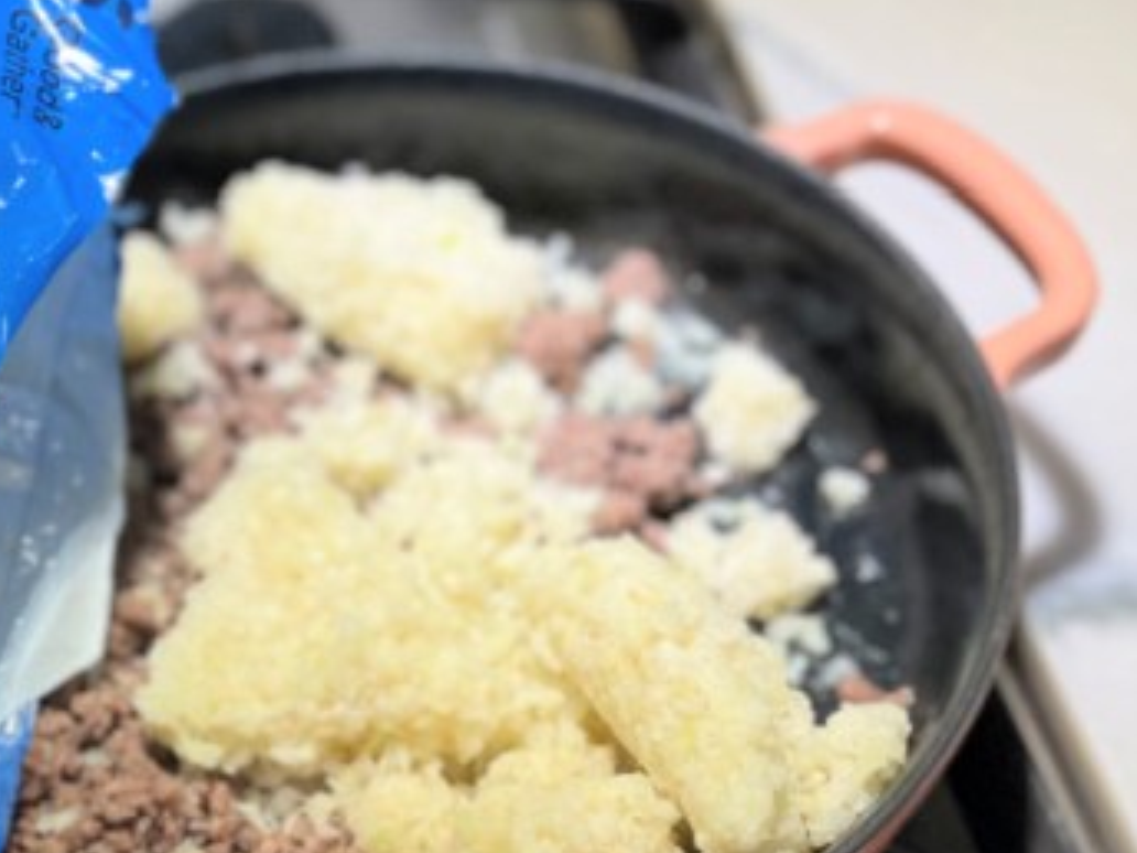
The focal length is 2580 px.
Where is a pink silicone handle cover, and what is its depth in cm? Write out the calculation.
Pixel: (980, 200)
Endpoints: (844, 107), (1085, 322)
Size in pixels = sqrt((1085 - 844)**2 + (322 - 107)**2) = 323 px
Real size ~ 8.0 cm
Depth = focal length * real size / size in pixels = 2580 * 8.0 / 323 = 63.9 cm
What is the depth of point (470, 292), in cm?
65.6
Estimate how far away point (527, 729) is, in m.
0.561
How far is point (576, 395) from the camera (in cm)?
67.2
